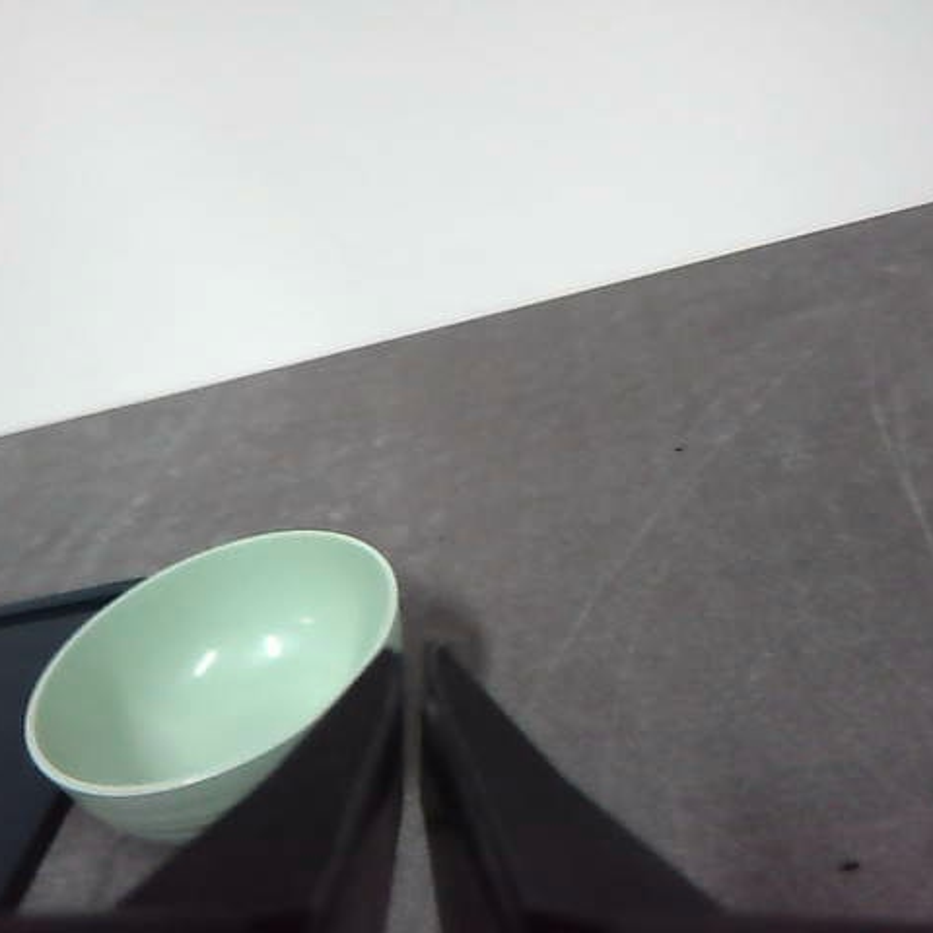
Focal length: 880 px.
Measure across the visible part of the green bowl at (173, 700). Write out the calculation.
Real size: about 13.7 cm
Edge pixels: (74, 798), (344, 535)
Size in pixels = sqrt((344 - 74)^2 + (798 - 535)^2) = 377 px
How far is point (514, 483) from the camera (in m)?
0.47
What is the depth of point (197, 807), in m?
0.26
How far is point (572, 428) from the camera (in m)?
0.51
